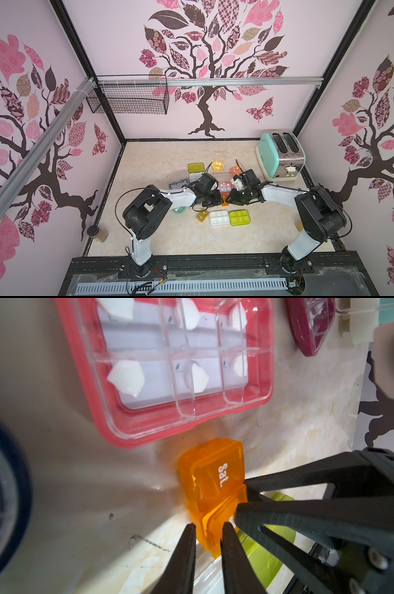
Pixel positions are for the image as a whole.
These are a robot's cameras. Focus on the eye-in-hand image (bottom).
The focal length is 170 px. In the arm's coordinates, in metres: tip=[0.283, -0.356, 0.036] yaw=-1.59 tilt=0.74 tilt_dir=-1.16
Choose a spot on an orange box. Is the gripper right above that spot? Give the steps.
Orange box: at (212, 472)
Spot straight below the gripper: (206, 536)
Offset right in the picture ≈ 0.007 m
Offset up in the picture ≈ 0.033 m
Picture right, in the arm's axes = (cos(yaw), sin(yaw)) = (cos(-1.59), sin(-1.59)) = (-0.019, -1.000)
Picture up, in the arm's axes = (-sin(yaw), cos(yaw)) = (1.000, -0.019)
Move = offset right · picture right + offset up · picture up = 0.007 · (-0.019, -1.000) + 0.033 · (1.000, -0.019) = (0.033, -0.008) m
New position = tip + move = (0.283, -0.356) + (0.033, -0.008) = (0.316, -0.364) m
Distance to move = √(0.033² + (-0.008)²) = 0.034 m
Lined up (within 0.02 m)? 0.034 ≥ 0.02, so no
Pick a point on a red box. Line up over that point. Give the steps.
Red box: at (133, 440)
Spot straight below the gripper: (206, 536)
Offset right in the picture ≈ -0.034 m
Offset up in the picture ≈ 0.055 m
Picture right, in the arm's axes = (cos(yaw), sin(yaw)) = (cos(-1.59), sin(-1.59)) = (-0.019, -1.000)
Picture up, in the arm's axes = (-sin(yaw), cos(yaw)) = (1.000, -0.019)
Move = offset right · picture right + offset up · picture up = -0.034 · (-0.019, -1.000) + 0.055 · (1.000, -0.019) = (0.056, 0.033) m
New position = tip + move = (0.283, -0.356) + (0.056, 0.033) = (0.339, -0.323) m
Distance to move = √(0.056² + 0.033²) = 0.065 m
Lined up before moving (within 0.02 m)? 0.065 ≥ 0.02, so no
